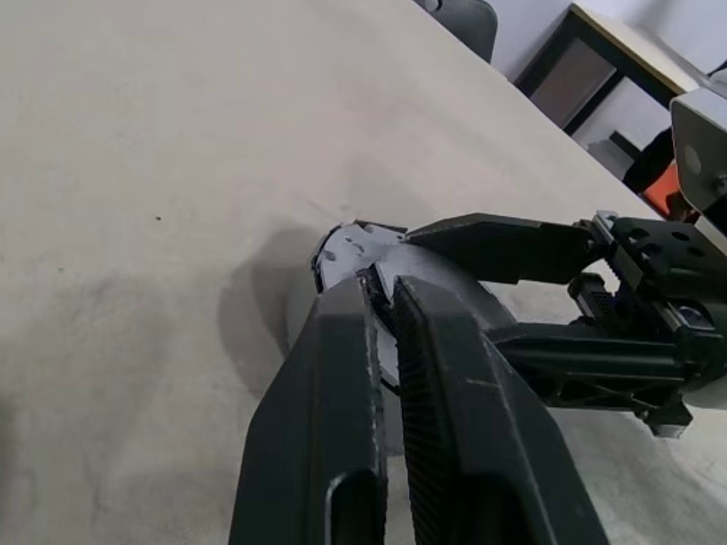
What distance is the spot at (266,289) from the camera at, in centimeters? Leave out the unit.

23.4

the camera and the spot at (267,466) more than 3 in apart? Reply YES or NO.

NO

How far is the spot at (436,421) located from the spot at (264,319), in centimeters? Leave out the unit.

16.5

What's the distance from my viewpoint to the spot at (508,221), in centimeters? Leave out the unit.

23.4

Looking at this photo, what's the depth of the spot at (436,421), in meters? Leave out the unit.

0.066

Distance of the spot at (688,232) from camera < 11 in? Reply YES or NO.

YES

